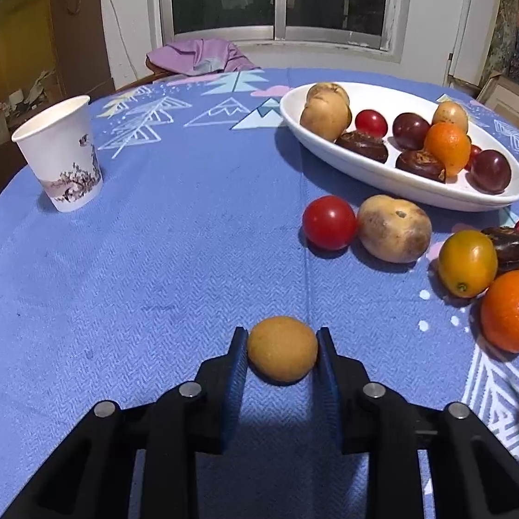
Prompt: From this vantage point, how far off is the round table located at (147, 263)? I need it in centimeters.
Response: The camera is 15.6 cm from the round table located at (147, 263).

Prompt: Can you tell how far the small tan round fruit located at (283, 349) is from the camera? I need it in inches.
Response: I'd say 4.2 in.

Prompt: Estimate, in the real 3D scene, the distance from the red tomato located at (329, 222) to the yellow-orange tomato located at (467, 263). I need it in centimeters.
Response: Best guess: 7.7 cm.

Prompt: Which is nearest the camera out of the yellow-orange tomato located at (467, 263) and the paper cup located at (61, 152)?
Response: The nearer one is the yellow-orange tomato.

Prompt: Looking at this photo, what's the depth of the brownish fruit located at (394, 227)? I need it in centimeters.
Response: Roughly 13.9 cm.

